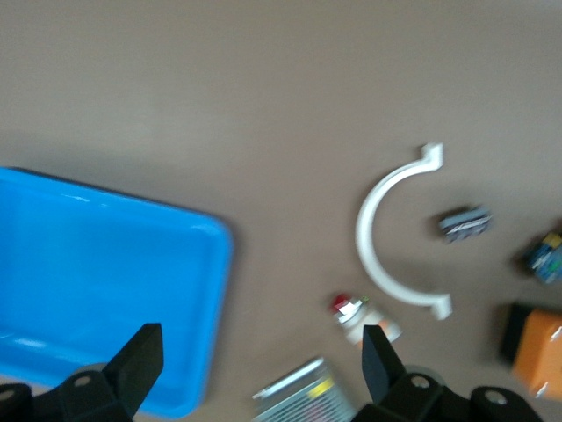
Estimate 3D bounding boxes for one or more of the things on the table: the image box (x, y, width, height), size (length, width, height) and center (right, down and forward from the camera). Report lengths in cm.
white curved plastic handle: [356, 143, 96, 177], [19.4, 10.1, 2.7], [13.6, 2.9, 38.7] cm

